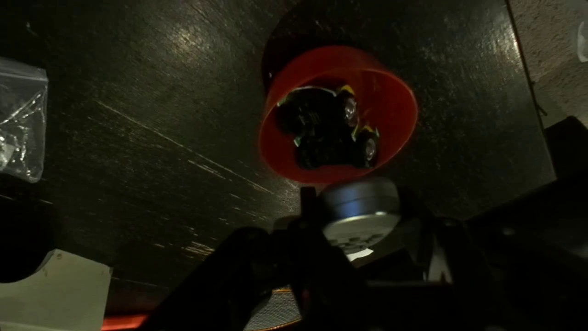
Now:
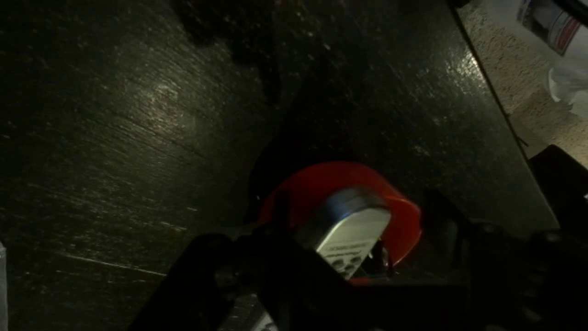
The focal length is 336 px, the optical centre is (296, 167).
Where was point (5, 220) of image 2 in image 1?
[48, 51]
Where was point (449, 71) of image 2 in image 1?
out of view
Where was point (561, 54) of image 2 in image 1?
out of view
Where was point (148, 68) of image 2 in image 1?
out of view
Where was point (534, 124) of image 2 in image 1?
[558, 97]
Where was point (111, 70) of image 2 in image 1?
out of view
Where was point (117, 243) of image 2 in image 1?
[141, 99]
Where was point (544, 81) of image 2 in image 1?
[573, 36]
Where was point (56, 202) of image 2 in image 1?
[92, 41]
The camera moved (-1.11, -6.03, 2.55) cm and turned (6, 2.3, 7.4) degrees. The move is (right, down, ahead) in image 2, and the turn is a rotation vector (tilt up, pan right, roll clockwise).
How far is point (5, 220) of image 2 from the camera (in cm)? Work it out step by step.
Match in image 1: (48, 51)
Lens distortion: small
Without the rotation = (48, 51) rotated by (-6, -2.3, -7.4) degrees = (22, 120)
Shift in y = 120 - 220 = -100 px
Pixels from centre = 120 - 167 = -47 px
Depth = (focal length * move down - pixels from centre * move ahead) / shift = (336 * (-6.03) - (-47) * 2.55) / (-100) = (-2026.08 - (-119.85)) / (-100) = -1906.23 / (-100) = 19.1 cm
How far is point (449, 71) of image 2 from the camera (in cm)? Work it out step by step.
Match in image 1: out of view, so can't triangulate
Depth by eye ≈ 20.8 cm
